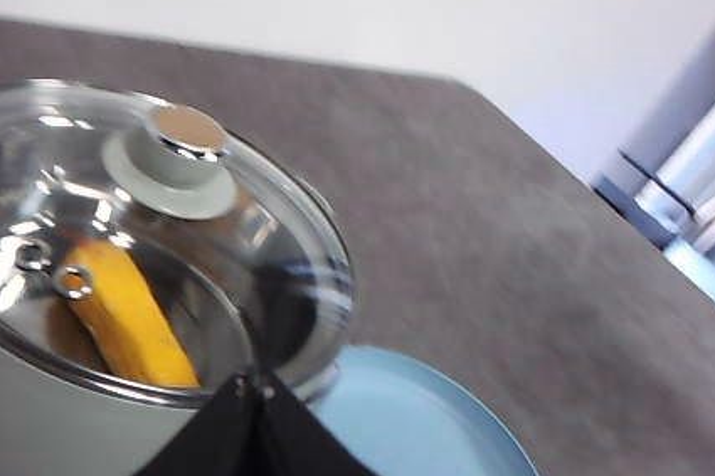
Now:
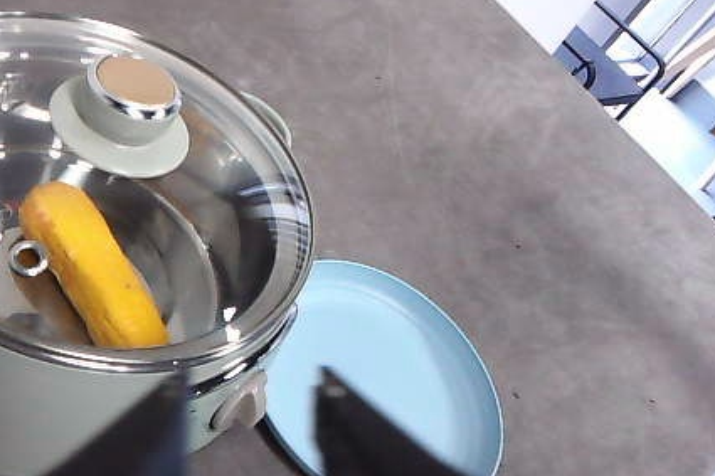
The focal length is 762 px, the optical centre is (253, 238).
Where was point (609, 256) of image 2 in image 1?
[658, 373]
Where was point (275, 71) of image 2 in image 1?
[311, 178]
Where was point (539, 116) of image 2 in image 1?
[575, 237]
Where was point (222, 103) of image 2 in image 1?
[263, 173]
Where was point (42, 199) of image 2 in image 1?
[85, 254]
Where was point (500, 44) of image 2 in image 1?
[531, 170]
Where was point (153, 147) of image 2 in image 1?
[201, 192]
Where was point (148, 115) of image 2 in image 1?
[198, 155]
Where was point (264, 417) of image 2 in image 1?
out of view
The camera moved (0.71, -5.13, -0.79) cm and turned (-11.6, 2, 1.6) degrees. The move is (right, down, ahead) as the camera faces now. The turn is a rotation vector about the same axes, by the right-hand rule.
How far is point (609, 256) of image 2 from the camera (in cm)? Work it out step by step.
Same point in image 1: (658, 373)
Lens distortion: small
Without the rotation = (658, 373) rotated by (11.6, -2, -1.6) degrees = (621, 206)
Parallax in y = 206 − 256 = -50 px
Pixels from centre = 206 − 238 = -32 px
Depth = (focal length × move down − pixels from centre × move ahead) / parallax = (762 × (-5.13) − (-32) × (-0.79)) / (-50) = (-3909.06 − 25.28) / (-50) = -3934.34 / (-50) = 78.7 cm
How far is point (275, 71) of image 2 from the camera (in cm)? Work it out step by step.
Same point in image 1: (311, 178)
Lens distortion: small
Without the rotation = (311, 178) rotated by (11.6, -2, -1.6) degrees = (282, 17)
Parallax in y = 17 − 71 = -54 px
Pixels from centre = 17 − 238 = -221 px
Depth = (focal length × move down − pixels from centre × move ahead) / parallax = (762 × (-5.13) − (-221) × (-0.79)) / (-54) = (-3909.06 − 174.59) / (-54) = -4083.65 / (-54) = 75.6 cm
